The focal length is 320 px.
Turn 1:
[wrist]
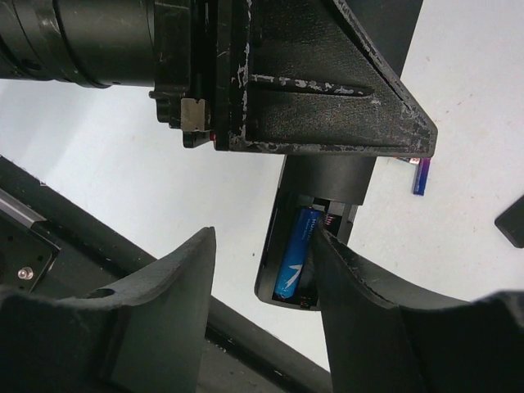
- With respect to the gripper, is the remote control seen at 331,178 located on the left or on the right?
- For the remote control seen at 331,178, it's right.
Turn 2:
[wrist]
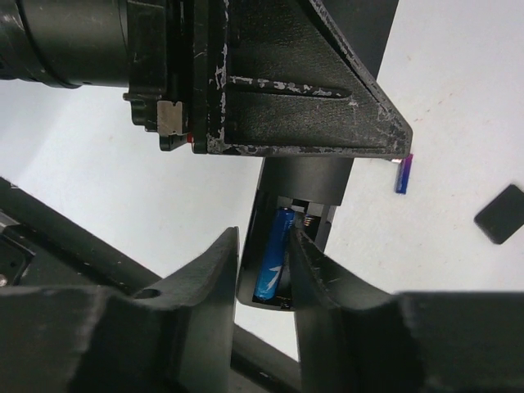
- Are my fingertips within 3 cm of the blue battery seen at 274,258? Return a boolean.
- True
